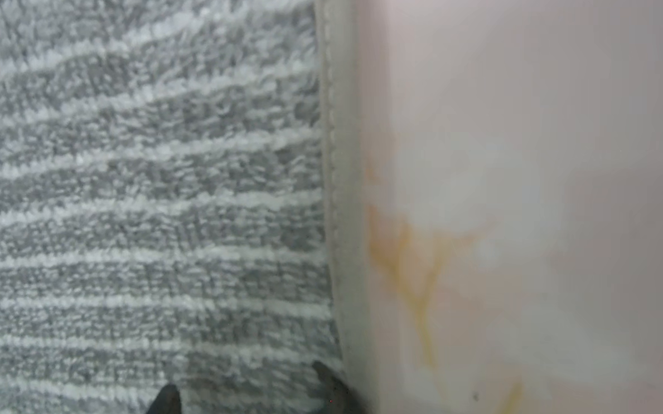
What's the depth of the spot at pixel [76, 209] in this frame?
Answer: 8.7 cm
From this vantage point, how far off is the spot at pixel [240, 239]?
Answer: 9.0 cm
Estimate the distance between the camera and the spot at pixel [121, 82].
Answer: 7.8 cm
What's the depth of the spot at pixel [259, 342] in this frame?
Answer: 9.7 cm
